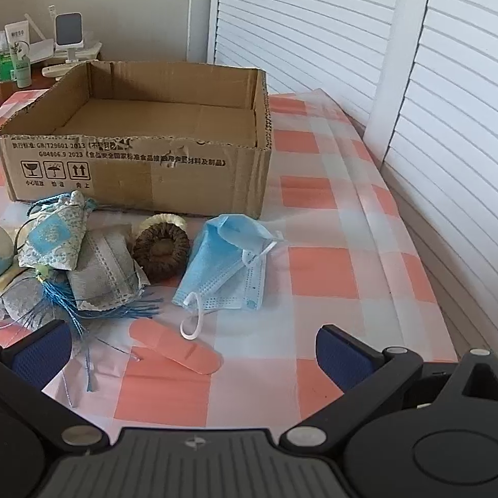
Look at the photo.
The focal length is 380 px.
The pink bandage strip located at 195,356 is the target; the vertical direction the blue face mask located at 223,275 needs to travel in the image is down.
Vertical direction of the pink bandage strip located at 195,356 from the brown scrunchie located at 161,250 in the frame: down
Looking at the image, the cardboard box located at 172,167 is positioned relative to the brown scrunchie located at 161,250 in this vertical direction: up.
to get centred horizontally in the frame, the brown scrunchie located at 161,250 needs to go right.
